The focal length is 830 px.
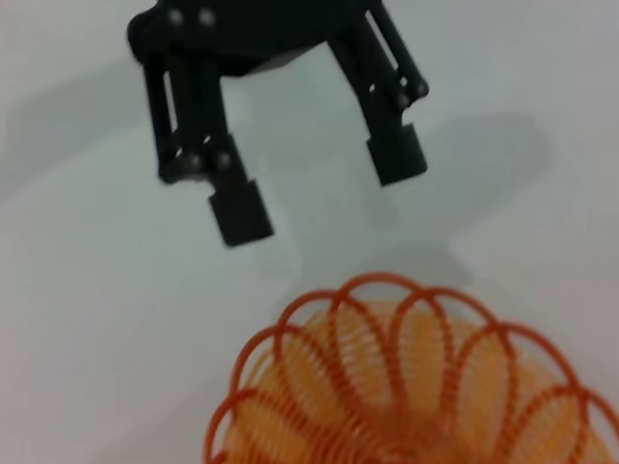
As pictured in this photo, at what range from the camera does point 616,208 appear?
1.436 ft

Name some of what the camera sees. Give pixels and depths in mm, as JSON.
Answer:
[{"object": "basket", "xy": [423, 415], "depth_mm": 314}]

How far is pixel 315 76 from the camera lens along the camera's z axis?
1.677 feet

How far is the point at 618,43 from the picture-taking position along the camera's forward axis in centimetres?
53.8

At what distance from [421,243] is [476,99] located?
0.123m

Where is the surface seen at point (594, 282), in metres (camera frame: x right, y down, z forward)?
(0.135, 0.024, 0.404)

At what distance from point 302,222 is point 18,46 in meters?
0.240

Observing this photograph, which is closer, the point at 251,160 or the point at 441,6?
the point at 251,160

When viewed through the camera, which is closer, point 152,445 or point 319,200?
point 152,445

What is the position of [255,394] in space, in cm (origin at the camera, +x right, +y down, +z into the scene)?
(-1.9, 5.7, 29.7)

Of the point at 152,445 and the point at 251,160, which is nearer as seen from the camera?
the point at 152,445

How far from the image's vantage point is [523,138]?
474 millimetres

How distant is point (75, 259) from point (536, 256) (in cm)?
22.6

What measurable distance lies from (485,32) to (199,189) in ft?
0.755

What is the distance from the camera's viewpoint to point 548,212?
0.435 m

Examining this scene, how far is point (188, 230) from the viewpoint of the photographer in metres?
0.421

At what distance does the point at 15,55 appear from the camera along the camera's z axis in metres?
0.522

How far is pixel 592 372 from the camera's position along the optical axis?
0.370 meters
